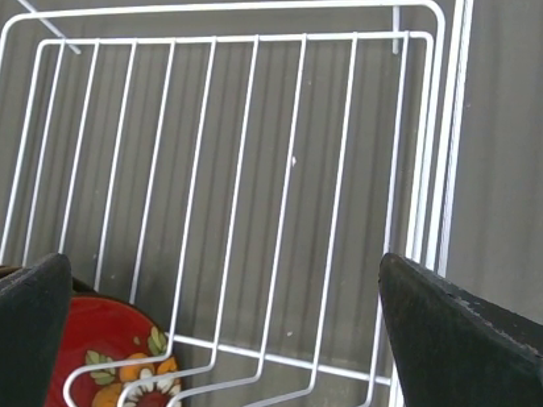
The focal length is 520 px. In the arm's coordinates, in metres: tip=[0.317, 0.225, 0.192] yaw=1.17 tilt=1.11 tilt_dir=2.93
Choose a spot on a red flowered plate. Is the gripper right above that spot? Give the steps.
Red flowered plate: at (100, 401)
Where the gripper would land: (327, 283)
Offset right in the image ≈ -0.124 m
Offset up in the image ≈ -0.068 m
Image right, in the arm's axes = (cos(yaw), sin(yaw)) = (cos(1.17), sin(1.17)) = (0.390, 0.921)
Image up, in the arm's axes = (-sin(yaw), cos(yaw)) = (-0.921, 0.390)
Move = offset right × image right + offset up × image up = -0.124 × (0.390, 0.921) + (-0.068) × (-0.921, 0.390) = (0.014, -0.141) m
Target = tip + move = (0.317, 0.225) + (0.014, -0.141) = (0.331, 0.084) m
Length of the move = √(0.014² + (-0.141)²) = 0.142 m
Lined up (within 0.02 m)? 0.142 ≥ 0.02, so no
